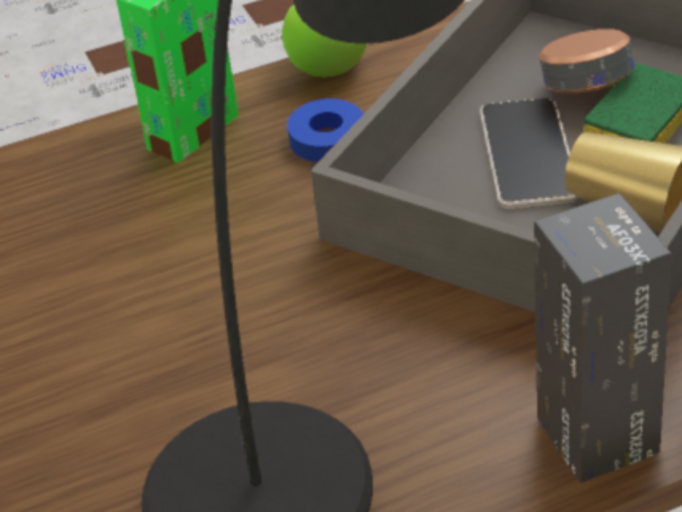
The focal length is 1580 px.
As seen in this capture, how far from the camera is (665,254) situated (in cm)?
101.7

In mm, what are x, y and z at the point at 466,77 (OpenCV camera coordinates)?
(119, -170, 1497)

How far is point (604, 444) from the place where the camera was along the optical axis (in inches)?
43.89

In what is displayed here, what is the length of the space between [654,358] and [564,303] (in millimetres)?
82

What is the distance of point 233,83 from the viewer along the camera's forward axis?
4.843 feet

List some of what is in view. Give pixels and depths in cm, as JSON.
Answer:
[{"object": "box", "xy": [174, 55], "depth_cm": 139.3}, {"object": "cup", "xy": [631, 174], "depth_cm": 128.2}, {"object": "can", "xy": [587, 61], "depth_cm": 140.8}]

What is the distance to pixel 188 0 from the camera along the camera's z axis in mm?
1381

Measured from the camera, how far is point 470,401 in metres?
1.20

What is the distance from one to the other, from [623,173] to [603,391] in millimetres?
268

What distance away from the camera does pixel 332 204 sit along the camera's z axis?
1321 millimetres

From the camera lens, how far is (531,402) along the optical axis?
3.922 feet

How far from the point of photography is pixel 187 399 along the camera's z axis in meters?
1.23

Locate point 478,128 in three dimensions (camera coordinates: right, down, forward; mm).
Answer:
(127, -118, 1450)
